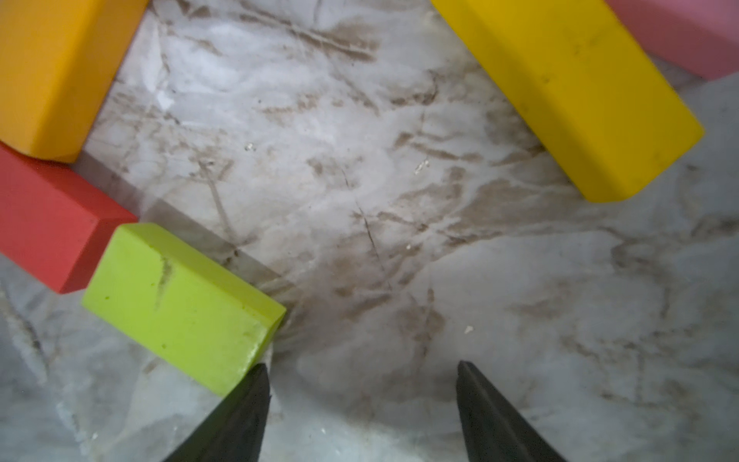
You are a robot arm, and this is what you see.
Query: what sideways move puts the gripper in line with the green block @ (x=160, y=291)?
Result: left by 6 cm
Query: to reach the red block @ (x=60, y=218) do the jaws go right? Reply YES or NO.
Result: NO
